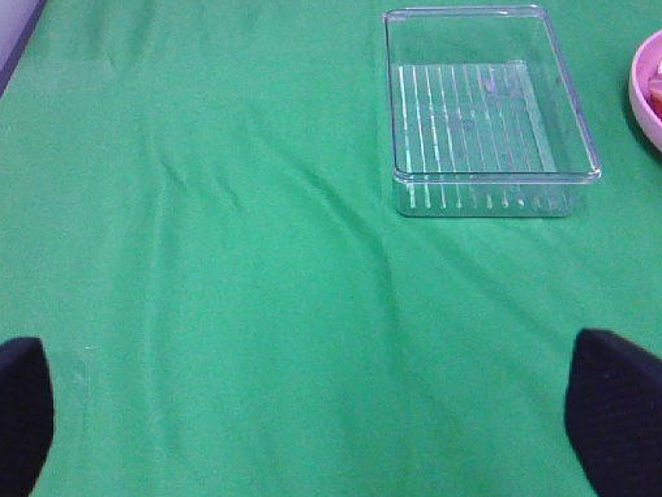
What distance separates the surface at (498, 63) from the camera, in millimeters? Leave out the unit.
Answer: 562
Not the pixel distance, the real one: how far is the surface at (368, 89) from the surface at (266, 16), in millimeters? Leave out the unit.
Answer: 144
How much more depth does the surface at (226, 20) have than the surface at (134, 142), in millimeters? Leave out the unit.
Answer: 97
Give me the depth of the surface at (368, 89). (Unit: millimeters) Leave out the unit.
Answer: 544
The surface at (112, 455) — depth, in millimeters? Leave out the unit.
Answer: 363
